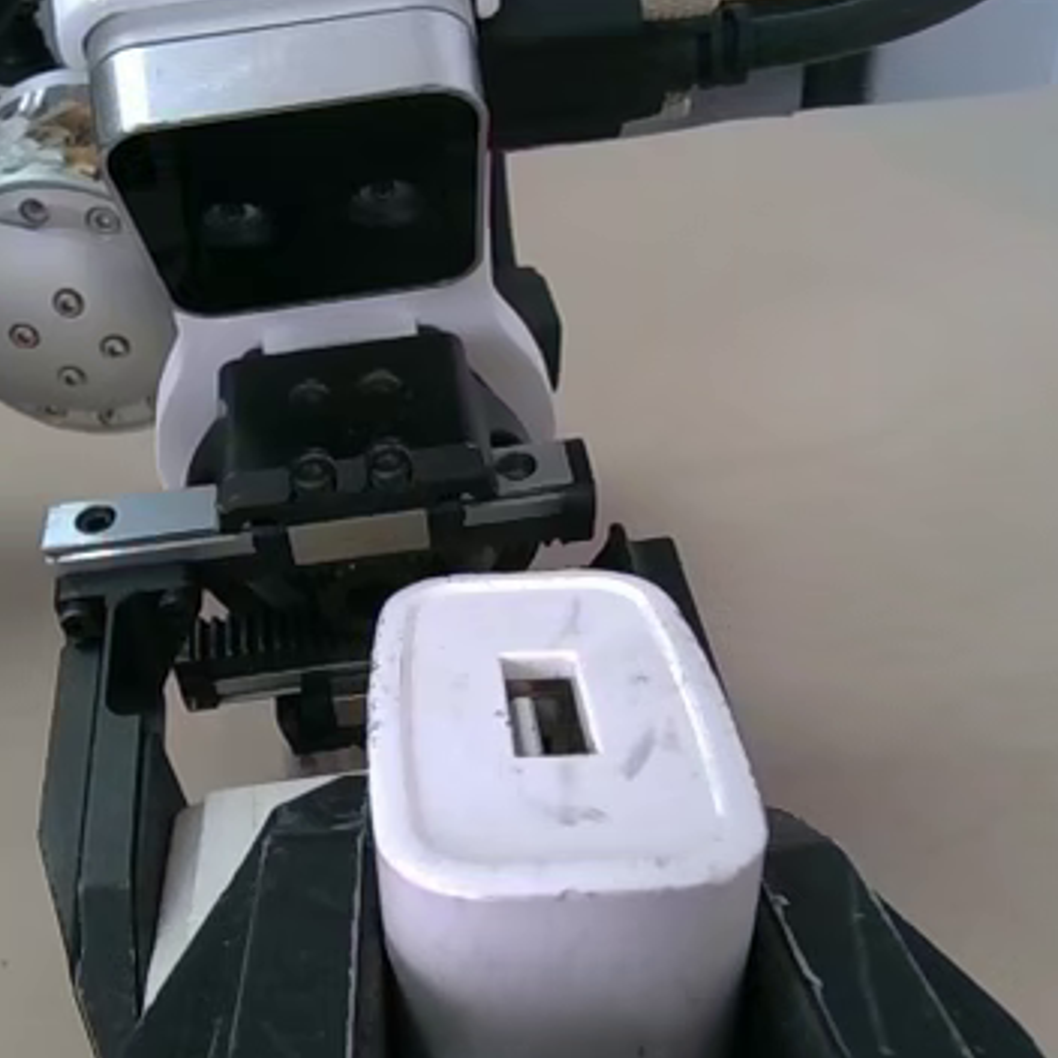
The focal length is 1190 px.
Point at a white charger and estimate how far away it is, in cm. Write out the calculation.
Pixel: (560, 861)
Opposite edges: (395, 978), (743, 978)
Apparent size = 743 − 395 = 348 px
Physical size ≈ 2.0 cm
Distance = focal length × physical size / apparent size = 1190 × 2.0 / 348 = 6.8 cm
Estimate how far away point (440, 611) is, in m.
0.091
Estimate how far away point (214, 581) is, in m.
0.154
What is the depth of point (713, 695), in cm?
8.0
